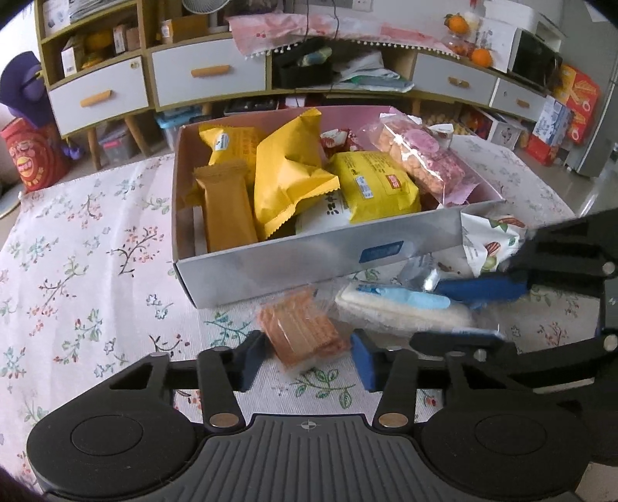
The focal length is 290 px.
Prompt: Say the depth of the worktop at (77, 251). Use a full sentence.
Response: The distance from the camera to the worktop at (77, 251) is 19.9 centimetres.

Prompt: Give the pixel coordinates of a big yellow bag.
Response: (290, 177)

Prompt: What's the depth of the orange cracker packet at (305, 336) in this frame? Use a full sentence.
Response: Measured from the camera, the orange cracker packet at (305, 336) is 14.2 centimetres away.

